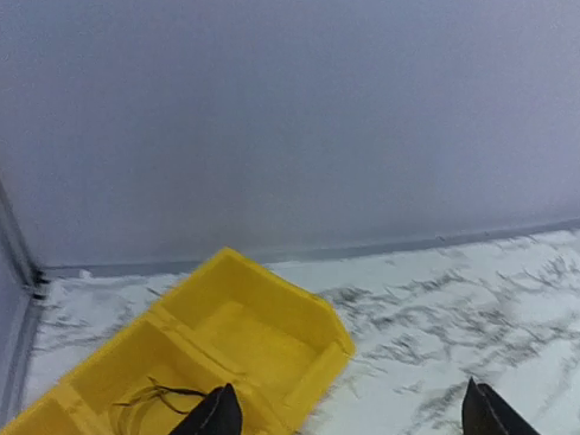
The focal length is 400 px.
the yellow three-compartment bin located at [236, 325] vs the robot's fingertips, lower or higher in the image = Higher.
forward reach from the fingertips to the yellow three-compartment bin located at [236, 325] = 27.5 centimetres.
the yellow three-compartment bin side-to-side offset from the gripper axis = 13.1 centimetres to the left.
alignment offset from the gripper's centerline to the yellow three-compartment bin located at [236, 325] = 13.1 centimetres to the left and 22.7 centimetres down.
